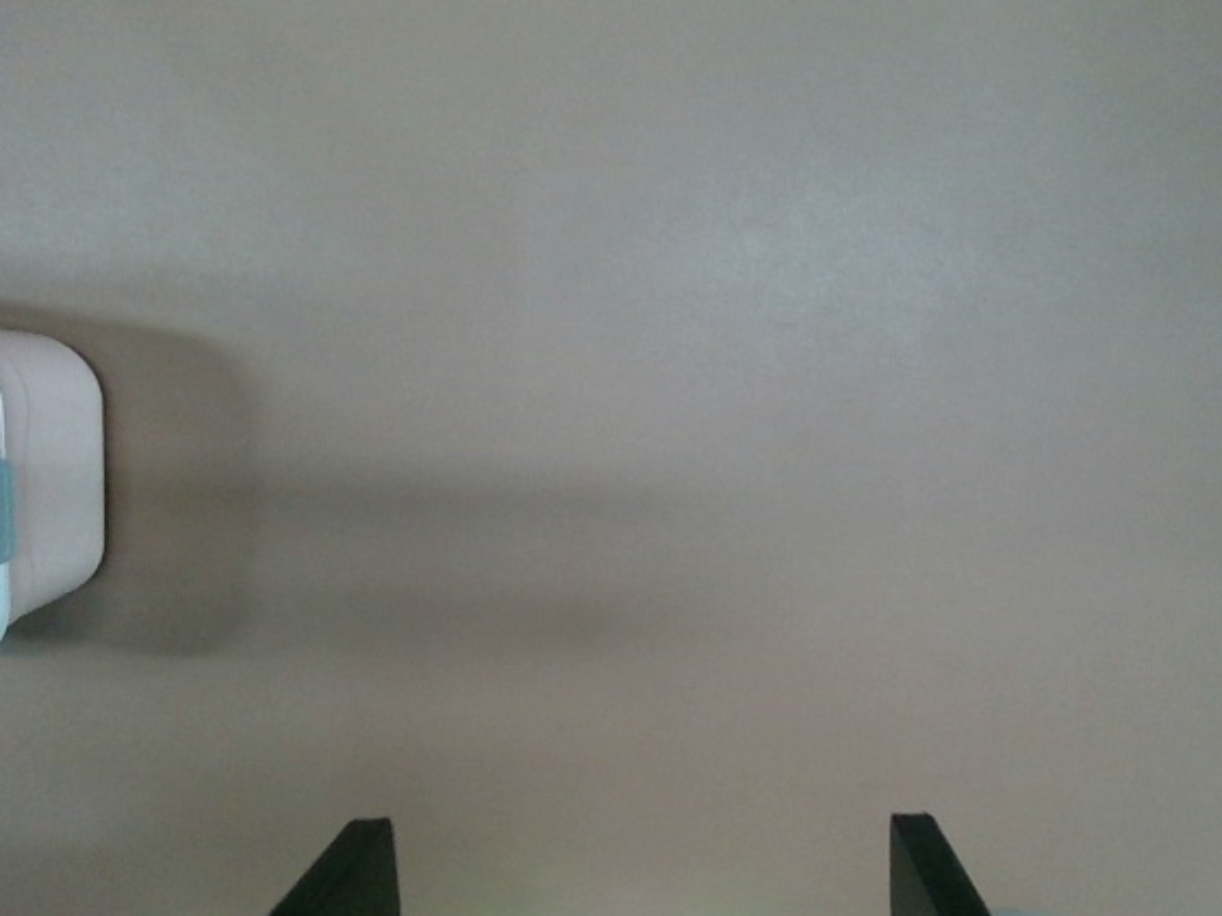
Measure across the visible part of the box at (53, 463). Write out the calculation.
Real size ≈ 17.9 cm
Edges: (53, 339), (53, 600)
Size in pixels = 600 − 339 = 261 px
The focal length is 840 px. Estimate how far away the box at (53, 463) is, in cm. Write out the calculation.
Depth = focal length × real size ÷ size in pixels = 840 × 17.9 ÷ 261 = 57.6 cm
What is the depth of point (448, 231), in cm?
60.6
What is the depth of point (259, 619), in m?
0.66
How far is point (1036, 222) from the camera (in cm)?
60.6
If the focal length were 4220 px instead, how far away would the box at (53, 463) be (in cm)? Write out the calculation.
Depth = focal length × real size ÷ size in pixels = 4220 × 17.9 ÷ 261 = 289.4 cm
